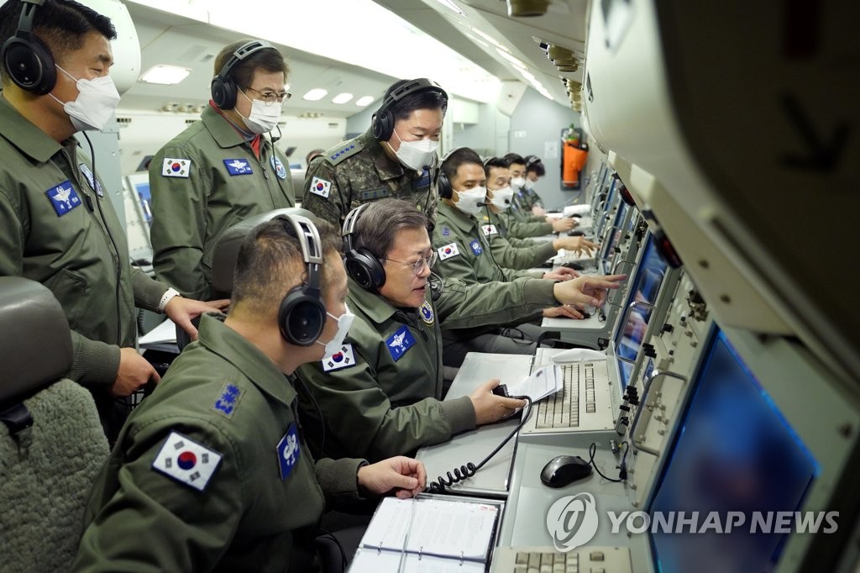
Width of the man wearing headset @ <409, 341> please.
0.45 m wide.
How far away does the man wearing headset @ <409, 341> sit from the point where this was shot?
I'd say 1.84 m.
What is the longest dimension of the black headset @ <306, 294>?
Roughly 0.20 m at its longest.
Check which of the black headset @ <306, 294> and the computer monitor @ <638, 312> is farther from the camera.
The farther one is the computer monitor.
